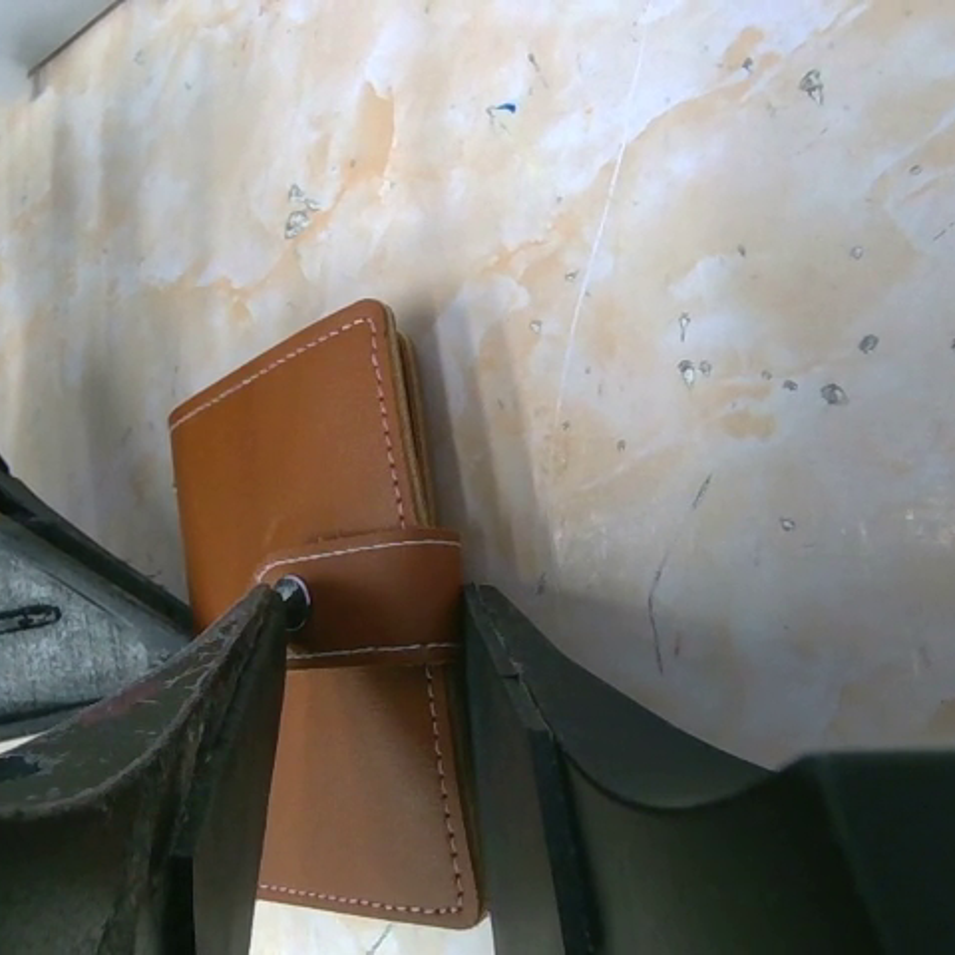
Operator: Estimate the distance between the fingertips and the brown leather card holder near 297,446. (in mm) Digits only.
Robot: 35
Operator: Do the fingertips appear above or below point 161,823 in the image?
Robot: above
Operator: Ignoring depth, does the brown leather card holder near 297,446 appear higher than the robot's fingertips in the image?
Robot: yes
